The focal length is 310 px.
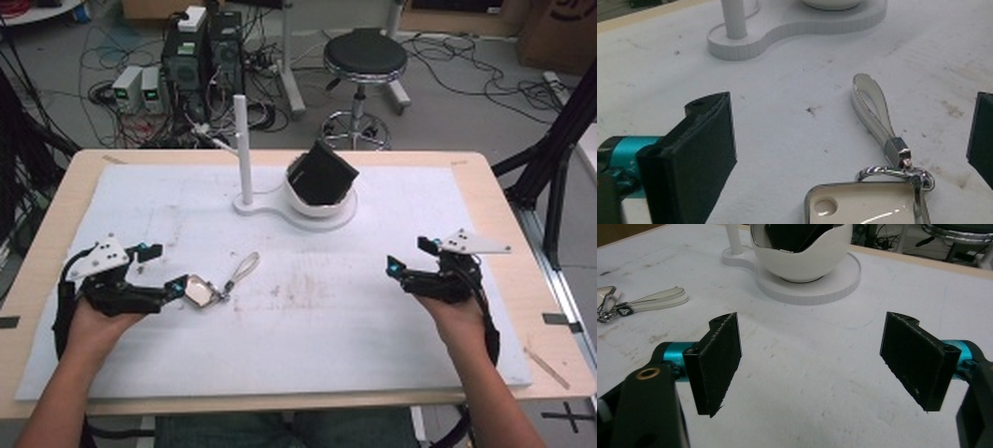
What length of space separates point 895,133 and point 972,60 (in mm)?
153

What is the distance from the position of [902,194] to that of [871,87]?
0.097 meters

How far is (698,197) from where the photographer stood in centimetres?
8.2

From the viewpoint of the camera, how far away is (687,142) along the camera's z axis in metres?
0.076

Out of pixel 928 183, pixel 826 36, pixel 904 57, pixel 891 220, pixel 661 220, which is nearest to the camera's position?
pixel 661 220

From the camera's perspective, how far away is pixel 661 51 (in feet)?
1.044

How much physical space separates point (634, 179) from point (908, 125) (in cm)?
19.8

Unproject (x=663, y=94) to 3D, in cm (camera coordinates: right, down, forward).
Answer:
(-10.8, -1.5, 26.5)

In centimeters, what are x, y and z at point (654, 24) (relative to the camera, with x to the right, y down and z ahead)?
(-15.8, -10.0, 36.4)

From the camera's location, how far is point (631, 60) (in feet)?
1.004

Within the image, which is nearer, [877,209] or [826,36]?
[877,209]

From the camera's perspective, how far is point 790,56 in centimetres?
30.9

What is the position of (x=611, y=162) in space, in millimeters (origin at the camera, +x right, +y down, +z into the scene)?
(-45, 12, 81)

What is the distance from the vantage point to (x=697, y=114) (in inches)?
3.55

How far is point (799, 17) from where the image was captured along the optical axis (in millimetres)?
345

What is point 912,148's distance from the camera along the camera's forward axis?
213 mm

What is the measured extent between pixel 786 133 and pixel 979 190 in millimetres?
134

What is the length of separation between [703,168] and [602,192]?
0.078 feet

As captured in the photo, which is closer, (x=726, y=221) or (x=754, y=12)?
(x=726, y=221)

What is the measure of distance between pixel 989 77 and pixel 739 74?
237 millimetres

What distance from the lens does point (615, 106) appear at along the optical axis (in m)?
0.253

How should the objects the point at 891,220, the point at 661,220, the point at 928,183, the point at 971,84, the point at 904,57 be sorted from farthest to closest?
the point at 904,57
the point at 971,84
the point at 928,183
the point at 891,220
the point at 661,220

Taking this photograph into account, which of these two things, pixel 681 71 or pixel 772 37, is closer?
pixel 681 71
